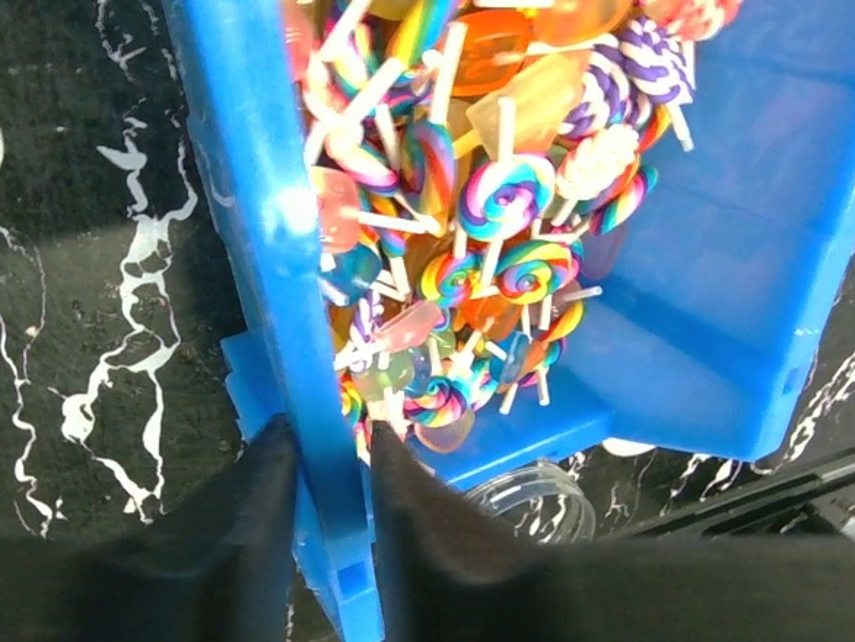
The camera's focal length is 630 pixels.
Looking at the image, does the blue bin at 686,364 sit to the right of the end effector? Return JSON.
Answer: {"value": true}
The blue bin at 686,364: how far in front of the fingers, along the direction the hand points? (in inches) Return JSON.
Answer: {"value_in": 2.0}
